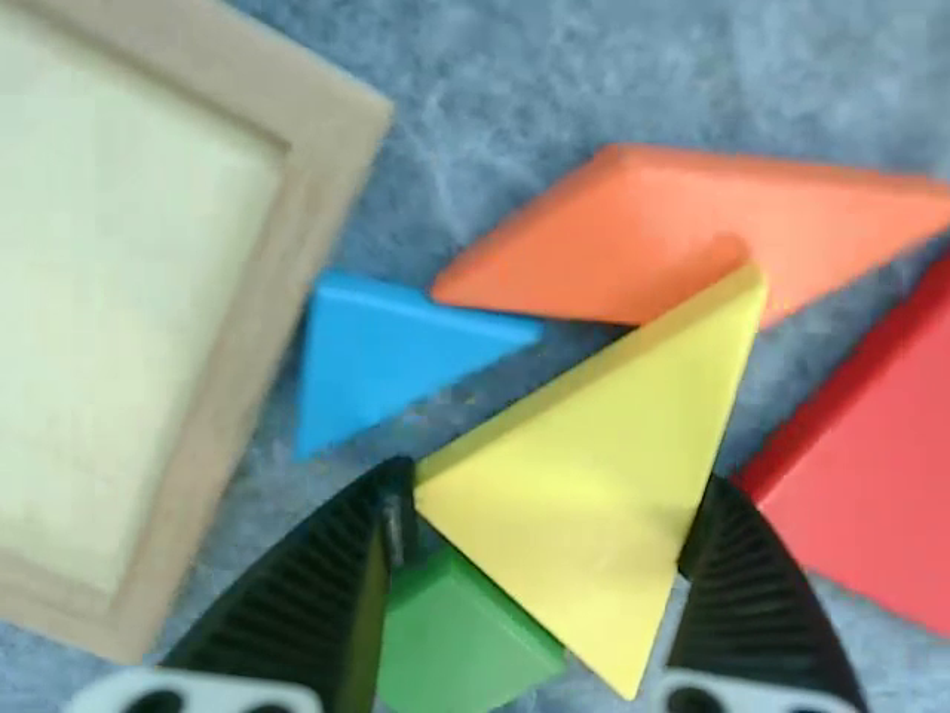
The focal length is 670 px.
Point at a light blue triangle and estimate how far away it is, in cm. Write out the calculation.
Position in the image: (383, 348)
Opposite edges: (363, 278), (422, 396)
Apparent size = √((422 − 363)² + (396 − 278)²) = 132 px
Actual size ≈ 2.1 cm
Depth = focal length × actual size ÷ apparent size = 670 × 2.1 ÷ 132 = 10.7 cm
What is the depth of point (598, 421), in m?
0.098
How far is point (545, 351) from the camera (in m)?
0.111
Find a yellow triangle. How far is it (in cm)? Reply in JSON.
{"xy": [569, 496], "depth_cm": 10.6}
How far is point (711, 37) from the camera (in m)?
0.089
